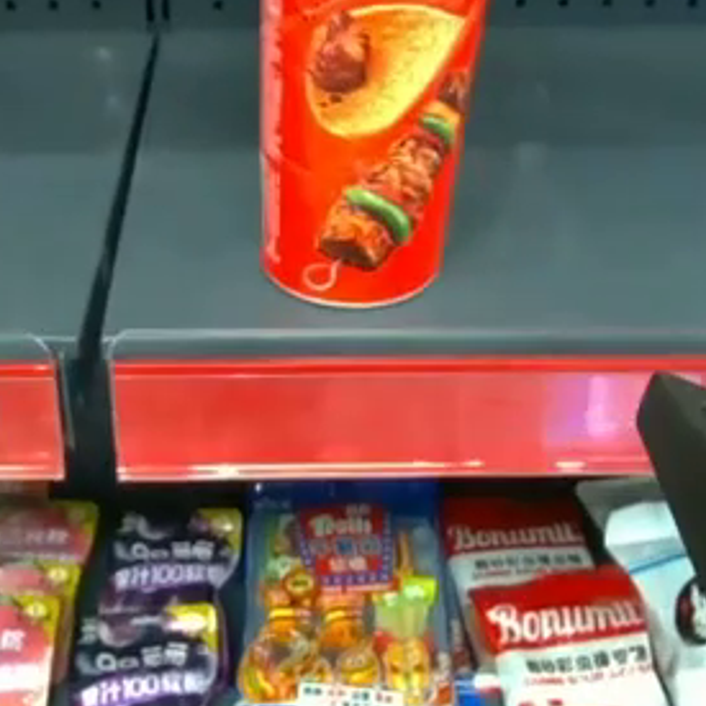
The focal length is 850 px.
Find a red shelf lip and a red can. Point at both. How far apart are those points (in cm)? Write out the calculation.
Red shelf lip: pixel (335, 419), depth ≈ 27.4 cm
Red can: pixel (368, 114), depth ≈ 24.1 cm
Gap across the image ≈ 8.7 cm
Depth gap = 27.4 - 24.1 = 3.3 cm
Total distance = √(gap across the image² + depth gap²) = √(8.7² + 3.3²) = 9.3 cm
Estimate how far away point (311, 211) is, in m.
0.267
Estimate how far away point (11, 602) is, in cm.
63.1
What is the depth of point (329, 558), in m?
0.657
